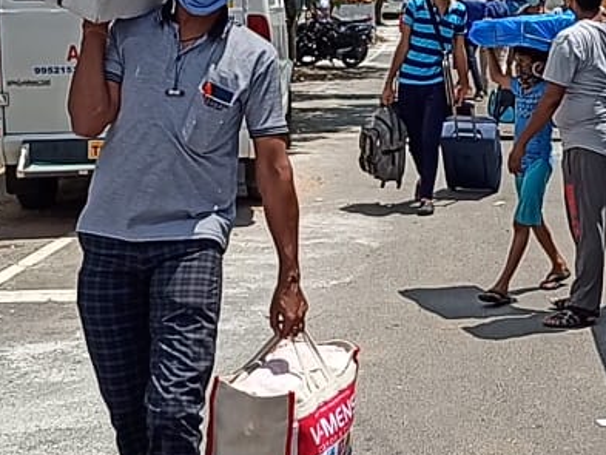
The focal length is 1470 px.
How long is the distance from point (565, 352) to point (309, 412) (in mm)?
3151

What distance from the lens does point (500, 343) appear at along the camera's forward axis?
279 inches

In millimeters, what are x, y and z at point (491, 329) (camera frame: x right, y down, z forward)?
(943, 515, 7386)

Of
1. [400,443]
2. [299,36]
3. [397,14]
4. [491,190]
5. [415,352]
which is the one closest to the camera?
[400,443]

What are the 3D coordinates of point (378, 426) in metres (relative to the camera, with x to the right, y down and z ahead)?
(0.30, 0.78, 5.86)

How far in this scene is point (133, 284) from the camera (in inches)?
160

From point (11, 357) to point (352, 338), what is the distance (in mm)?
1585

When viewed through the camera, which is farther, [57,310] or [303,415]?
[57,310]

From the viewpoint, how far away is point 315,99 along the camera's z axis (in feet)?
71.2

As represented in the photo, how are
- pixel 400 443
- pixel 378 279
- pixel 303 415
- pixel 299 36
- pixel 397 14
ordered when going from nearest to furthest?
pixel 303 415 → pixel 400 443 → pixel 378 279 → pixel 299 36 → pixel 397 14

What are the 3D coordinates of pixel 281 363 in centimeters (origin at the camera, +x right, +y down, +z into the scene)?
(-6, 37, 405)

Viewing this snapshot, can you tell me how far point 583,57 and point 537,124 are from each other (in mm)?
424

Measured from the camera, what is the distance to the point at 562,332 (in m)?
7.26

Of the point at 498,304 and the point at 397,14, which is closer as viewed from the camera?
the point at 498,304

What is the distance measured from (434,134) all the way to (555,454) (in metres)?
5.46

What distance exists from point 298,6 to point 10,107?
41.9 ft

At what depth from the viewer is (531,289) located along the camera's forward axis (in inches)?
326

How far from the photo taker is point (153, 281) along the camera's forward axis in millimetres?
4028

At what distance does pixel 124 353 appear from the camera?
161 inches

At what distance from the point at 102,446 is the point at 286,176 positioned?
1.91 metres

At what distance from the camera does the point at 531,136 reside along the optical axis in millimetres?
7484

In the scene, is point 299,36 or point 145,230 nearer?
point 145,230

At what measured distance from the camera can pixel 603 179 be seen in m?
7.25
